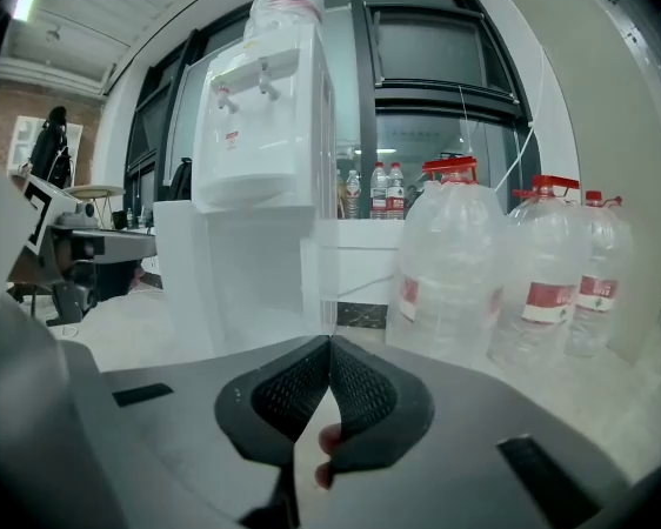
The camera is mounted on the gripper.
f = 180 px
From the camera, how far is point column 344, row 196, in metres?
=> 0.618 metres from the camera.
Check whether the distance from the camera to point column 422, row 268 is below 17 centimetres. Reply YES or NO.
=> NO.
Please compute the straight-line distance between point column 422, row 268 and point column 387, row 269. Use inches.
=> Somewhere around 9.1 inches.
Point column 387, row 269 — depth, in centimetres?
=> 56.2 centimetres from the camera.
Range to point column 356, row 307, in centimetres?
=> About 60.4 centimetres.
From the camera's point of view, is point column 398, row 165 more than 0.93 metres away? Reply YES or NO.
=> NO.
